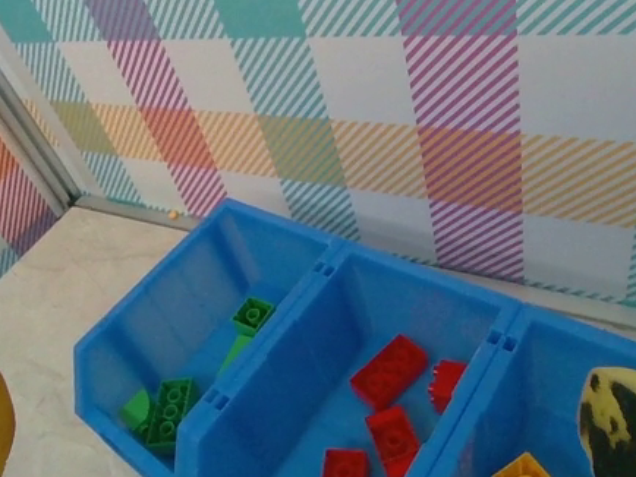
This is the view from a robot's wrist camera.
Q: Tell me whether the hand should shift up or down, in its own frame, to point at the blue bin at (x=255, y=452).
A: Down.
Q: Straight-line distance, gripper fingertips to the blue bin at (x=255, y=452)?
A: About 39.4 centimeters.
